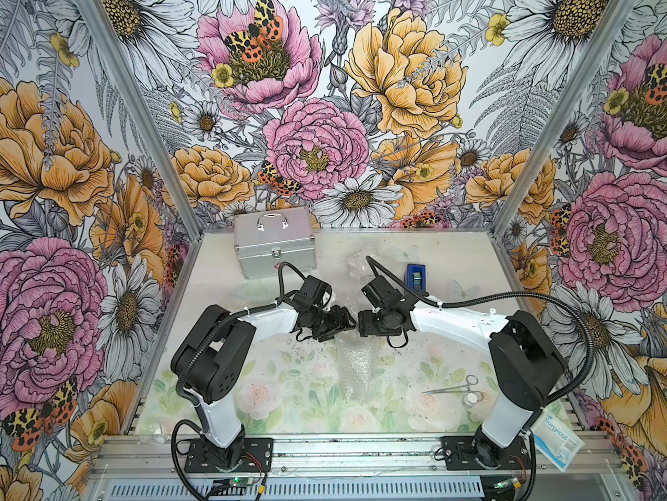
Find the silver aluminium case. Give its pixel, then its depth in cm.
(263, 241), 99.8 cm
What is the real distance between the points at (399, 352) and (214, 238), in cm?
80.9
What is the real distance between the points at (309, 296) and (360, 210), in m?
0.54
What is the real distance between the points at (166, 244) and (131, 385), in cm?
44.1
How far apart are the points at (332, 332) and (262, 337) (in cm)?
27.7
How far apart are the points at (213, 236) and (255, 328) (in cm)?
82.5
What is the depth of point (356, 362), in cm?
83.5
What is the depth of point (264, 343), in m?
0.94
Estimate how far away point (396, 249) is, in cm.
118.1
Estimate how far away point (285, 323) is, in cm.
65.9
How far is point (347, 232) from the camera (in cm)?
126.5
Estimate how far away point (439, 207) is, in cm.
120.2
